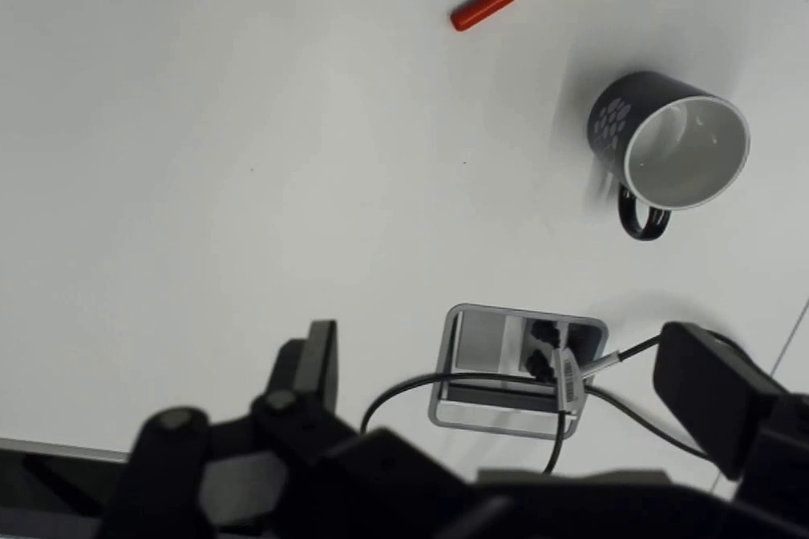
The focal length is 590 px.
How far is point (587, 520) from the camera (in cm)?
8.9
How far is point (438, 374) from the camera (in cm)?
62.5
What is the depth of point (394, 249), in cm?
56.4
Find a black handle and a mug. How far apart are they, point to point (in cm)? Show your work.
Black handle: at (651, 231), depth ≈ 47.4 cm
Mug: at (669, 134), depth ≈ 49.8 cm
Offset in the image plane ≈ 8.9 cm
Depth offset = 49.8 − 47.4 = 2.4 cm
Total distance = √(offset in the image plane² + depth offset²) = √(8.9² + 2.4²) = 9.2 cm
